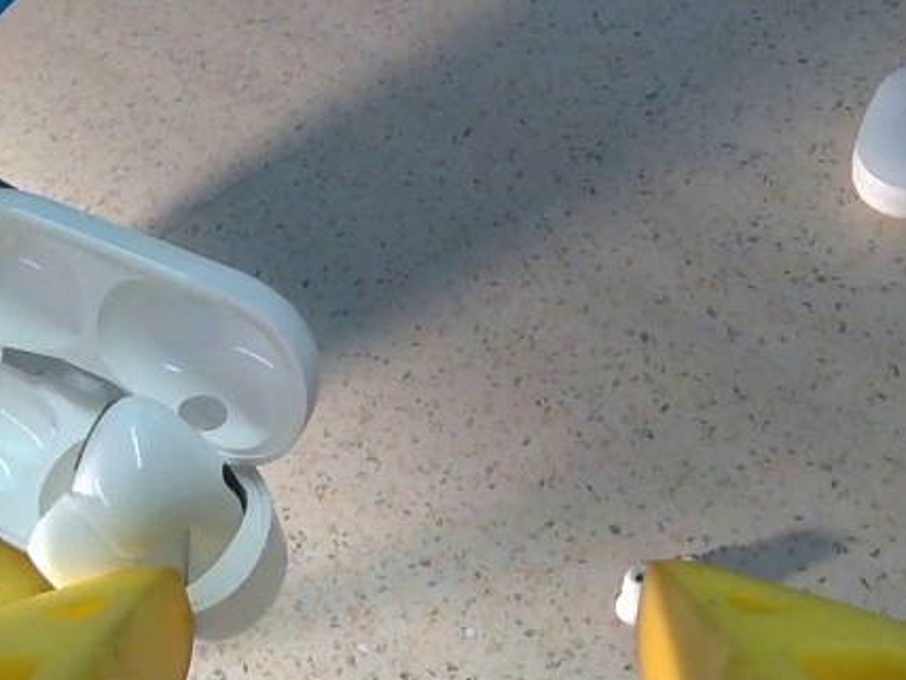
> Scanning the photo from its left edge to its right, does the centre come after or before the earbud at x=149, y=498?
after
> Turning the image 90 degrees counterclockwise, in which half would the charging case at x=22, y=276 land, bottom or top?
bottom
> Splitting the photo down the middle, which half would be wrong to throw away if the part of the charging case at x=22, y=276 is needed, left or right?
left
